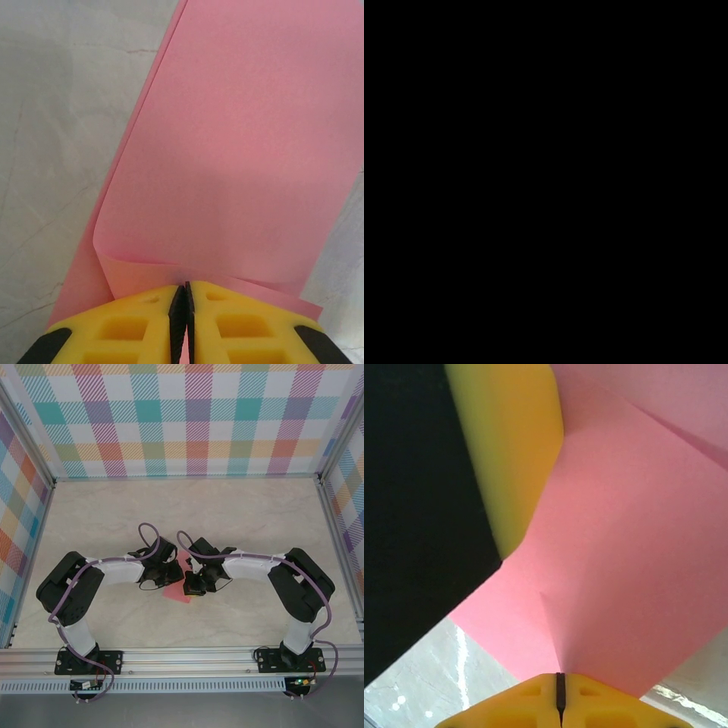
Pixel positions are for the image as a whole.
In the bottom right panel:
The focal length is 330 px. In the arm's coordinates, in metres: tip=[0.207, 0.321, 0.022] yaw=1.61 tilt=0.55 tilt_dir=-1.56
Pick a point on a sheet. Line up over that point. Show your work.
Sheet: at (653, 550)
Going straight down, the gripper lands at: (577, 671)
Gap right in the image ~ 0.017 m
Gap up in the image ~ 0.043 m
Image right, in the arm's axes = (cos(yaw), sin(yaw)) = (cos(1.61), sin(1.61)) = (-0.039, 0.999)
Image up, in the arm's axes = (-sin(yaw), cos(yaw)) = (-0.999, -0.039)
Move = gap right * image right + gap up * image up = 0.017 * (-0.039, 0.999) + 0.043 * (-0.999, -0.039) = (-0.044, 0.015) m
New position = tip + move = (0.207, 0.321) + (-0.044, 0.015) = (0.163, 0.336) m
Length of the move = sqrt((-0.044)**2 + 0.015**2) = 0.046 m
Lined up before moving (within 0.02 m)? 0.046 >= 0.02, so no
